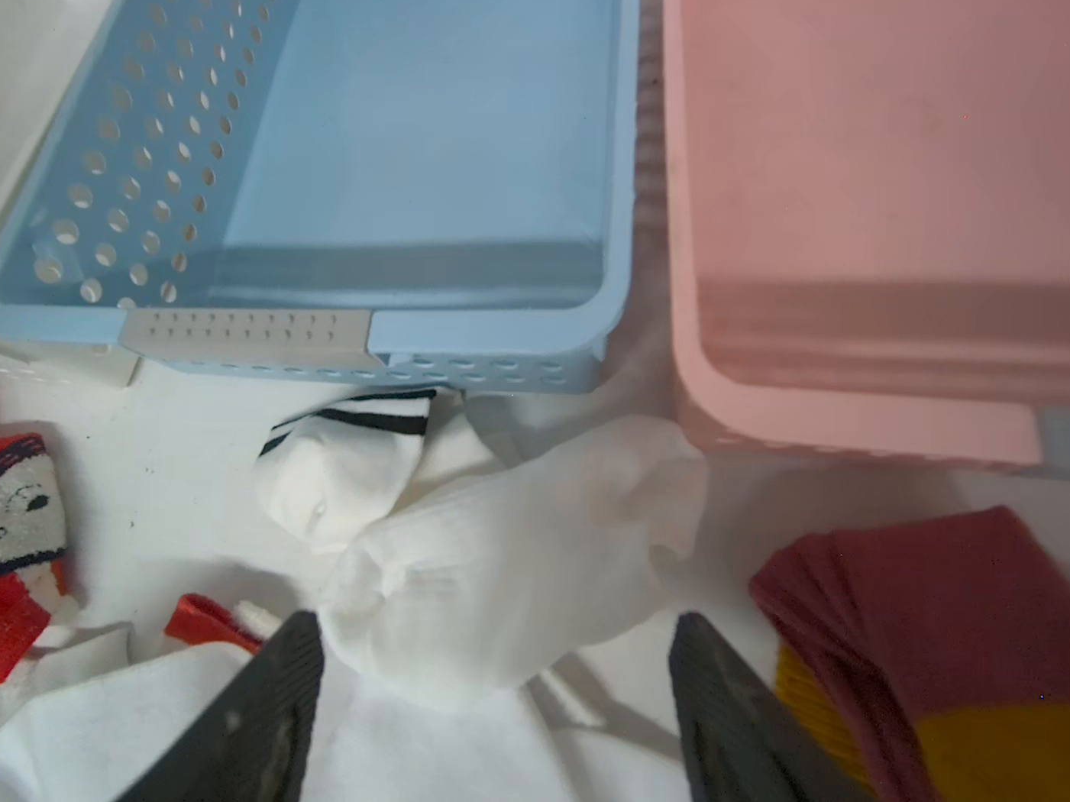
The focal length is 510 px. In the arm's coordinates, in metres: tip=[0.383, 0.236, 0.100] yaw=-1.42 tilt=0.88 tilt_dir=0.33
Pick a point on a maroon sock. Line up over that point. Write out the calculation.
Maroon sock: at (987, 608)
Going straight down, the gripper lands at: (531, 622)
Gap right in the picture ≈ 0.108 m
Gap up in the picture ≈ 0.005 m
Picture right, in the arm's axes = (cos(yaw), sin(yaw)) = (cos(-1.42), sin(-1.42)) = (0.150, -0.989)
Picture up, in the arm's axes = (-sin(yaw), cos(yaw)) = (0.989, 0.150)
Move = gap right × picture right + gap up × picture up = 0.108 × (0.150, -0.989) + 0.005 × (0.989, 0.150) = (0.021, -0.106) m
New position = tip + move = (0.383, 0.236) + (0.021, -0.106) = (0.404, 0.130) m
Length of the move = √(0.021² + (-0.106)²) = 0.108 m
Already lined up (within 0.02 m)? 0.108 ≥ 0.02, so no
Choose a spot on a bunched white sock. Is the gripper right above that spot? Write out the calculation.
Bunched white sock: at (503, 552)
Going straight down, the gripper lands at: (531, 622)
Gap right in the picture ≈ -0.007 m
Gap up in the picture ≈ 0.017 m
Picture right, in the arm's axes = (cos(yaw), sin(yaw)) = (cos(-1.42), sin(-1.42)) = (0.150, -0.989)
Picture up, in the arm's axes = (-sin(yaw), cos(yaw)) = (0.989, 0.150)
Move = gap right × picture right + gap up × picture up = -0.007 × (0.150, -0.989) + 0.017 × (0.989, 0.150) = (0.016, 0.009) m
New position = tip + move = (0.383, 0.236) + (0.016, 0.009) = (0.399, 0.245) m
Length of the move = √(0.016² + 0.009²) = 0.018 m
Lined up (within 0.02 m)? 0.018 < 0.02, so yes
